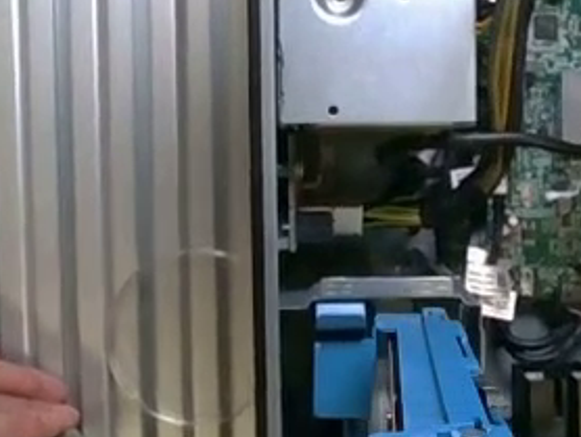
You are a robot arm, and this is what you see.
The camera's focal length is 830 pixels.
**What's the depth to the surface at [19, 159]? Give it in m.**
0.444 m, roughly.

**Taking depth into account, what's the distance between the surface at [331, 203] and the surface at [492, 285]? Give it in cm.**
It's about 7.9 cm.

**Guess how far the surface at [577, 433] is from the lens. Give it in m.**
It's about 0.337 m away.

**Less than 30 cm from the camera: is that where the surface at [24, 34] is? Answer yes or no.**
No.

